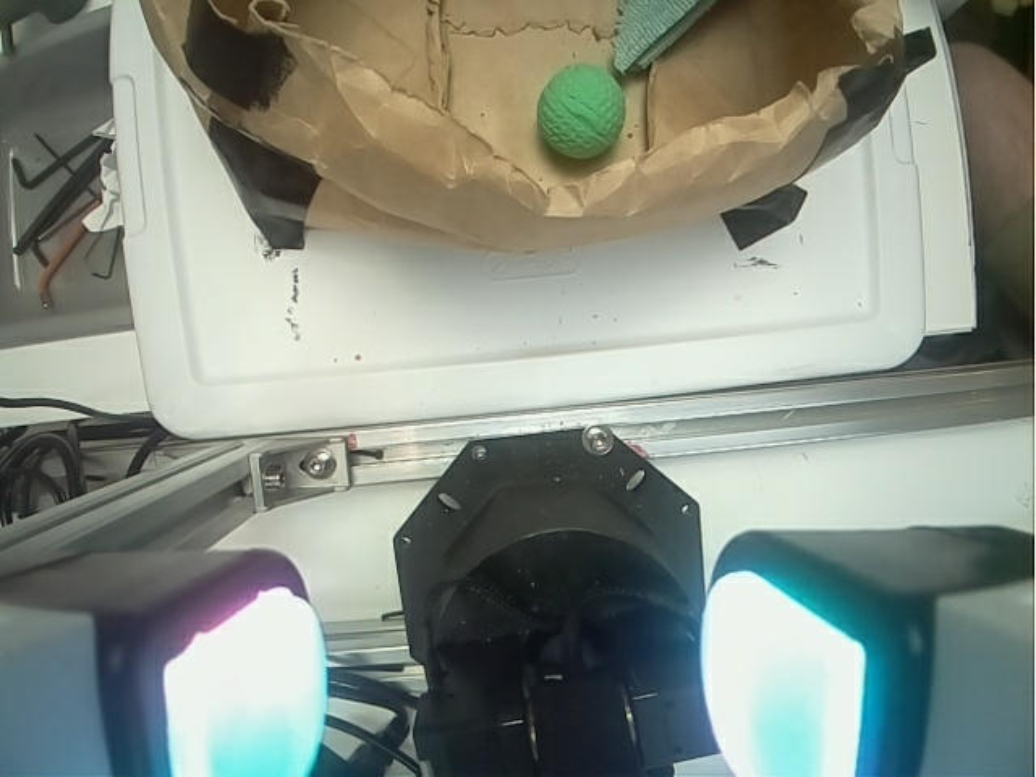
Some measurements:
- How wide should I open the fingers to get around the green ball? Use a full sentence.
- The physical width of the green ball comes out to 40 millimeters.
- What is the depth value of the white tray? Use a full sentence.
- The camera is separated from the white tray by 272 millimeters.
